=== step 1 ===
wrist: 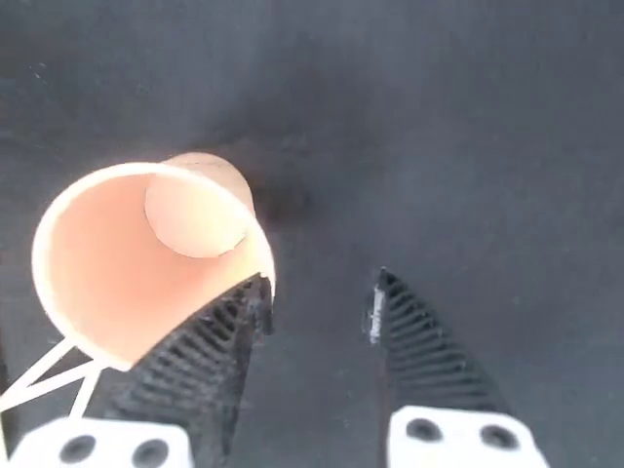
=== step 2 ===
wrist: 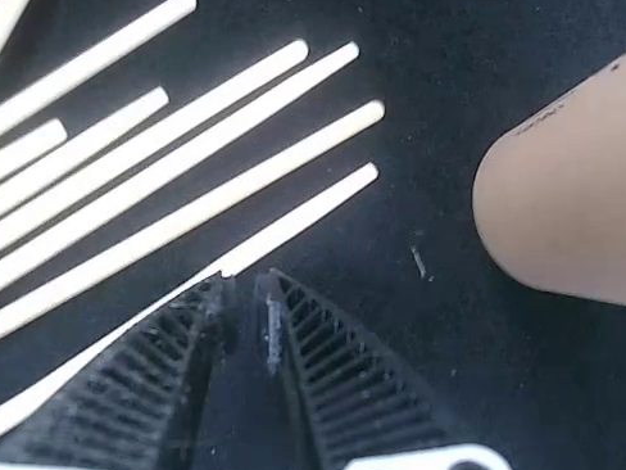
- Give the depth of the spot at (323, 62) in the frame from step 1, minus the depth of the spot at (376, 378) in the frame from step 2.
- 106 millimetres
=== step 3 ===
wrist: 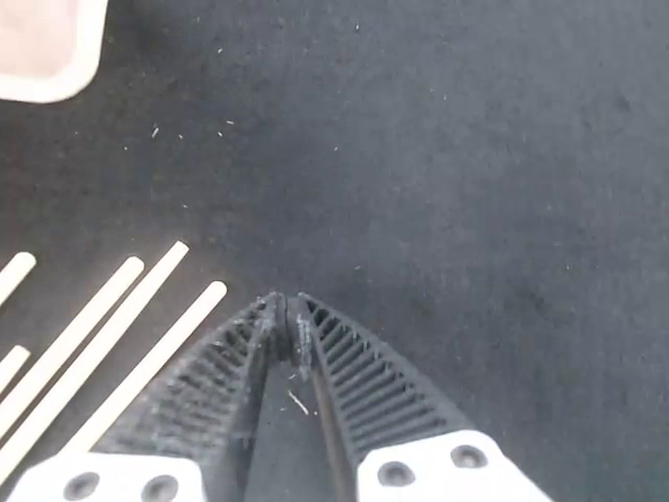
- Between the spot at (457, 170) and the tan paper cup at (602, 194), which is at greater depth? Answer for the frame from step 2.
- the spot at (457, 170)
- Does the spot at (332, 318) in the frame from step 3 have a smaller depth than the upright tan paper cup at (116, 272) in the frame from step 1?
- yes
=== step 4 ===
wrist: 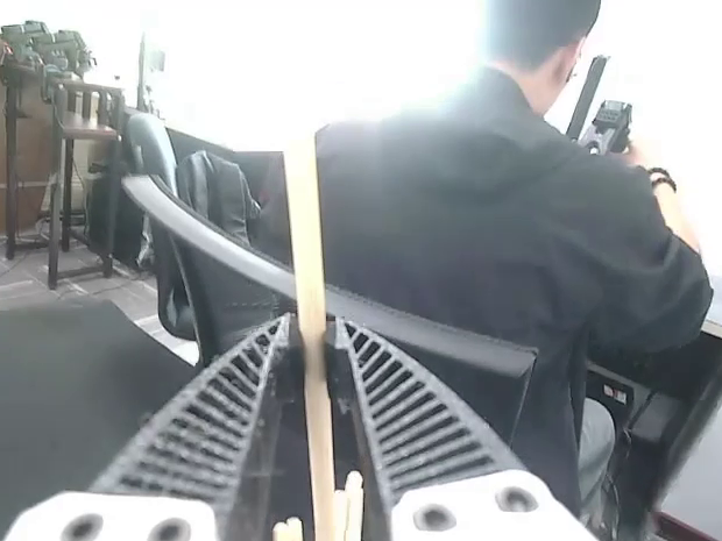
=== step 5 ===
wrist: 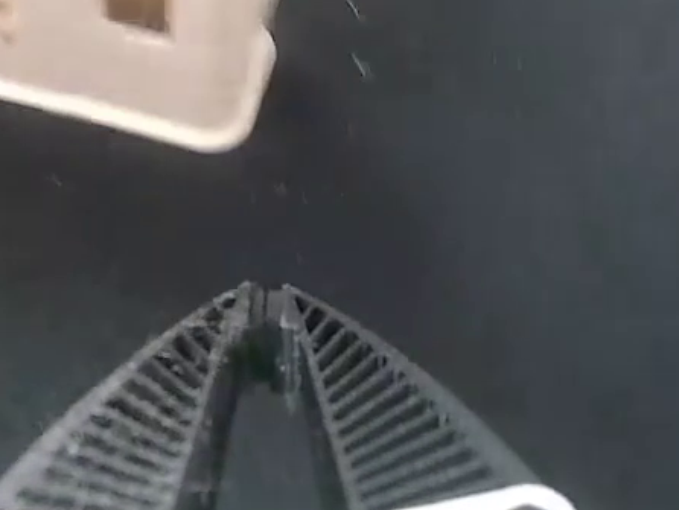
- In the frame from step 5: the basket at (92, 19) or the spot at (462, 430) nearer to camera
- the spot at (462, 430)
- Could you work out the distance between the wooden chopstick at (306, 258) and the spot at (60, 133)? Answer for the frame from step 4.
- 1895 millimetres
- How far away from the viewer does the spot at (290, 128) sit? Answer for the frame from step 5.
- 269 millimetres
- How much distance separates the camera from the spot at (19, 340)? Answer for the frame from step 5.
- 218 millimetres
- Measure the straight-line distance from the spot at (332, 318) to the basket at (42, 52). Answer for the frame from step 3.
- 131 millimetres
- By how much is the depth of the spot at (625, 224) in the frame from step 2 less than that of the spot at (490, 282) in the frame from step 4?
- 354 millimetres
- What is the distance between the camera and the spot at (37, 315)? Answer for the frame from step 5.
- 222 millimetres
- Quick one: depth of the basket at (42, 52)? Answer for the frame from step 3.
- 156 millimetres
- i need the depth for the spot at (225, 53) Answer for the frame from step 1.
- 201 millimetres
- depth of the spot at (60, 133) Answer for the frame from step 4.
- 1704 millimetres
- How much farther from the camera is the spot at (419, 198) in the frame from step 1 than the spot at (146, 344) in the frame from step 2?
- 127 millimetres
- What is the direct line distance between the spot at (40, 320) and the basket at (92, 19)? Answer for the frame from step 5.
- 97 millimetres
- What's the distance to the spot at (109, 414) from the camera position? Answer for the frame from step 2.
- 89 millimetres
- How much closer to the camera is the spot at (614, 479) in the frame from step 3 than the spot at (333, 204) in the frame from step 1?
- 67 millimetres
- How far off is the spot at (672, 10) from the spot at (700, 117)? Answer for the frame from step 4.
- 256 millimetres
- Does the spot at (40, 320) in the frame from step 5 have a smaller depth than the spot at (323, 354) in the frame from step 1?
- yes
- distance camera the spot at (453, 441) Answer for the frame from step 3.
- 80 millimetres
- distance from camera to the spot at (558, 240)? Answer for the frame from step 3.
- 182 millimetres
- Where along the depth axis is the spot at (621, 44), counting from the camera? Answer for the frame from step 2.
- 187 millimetres
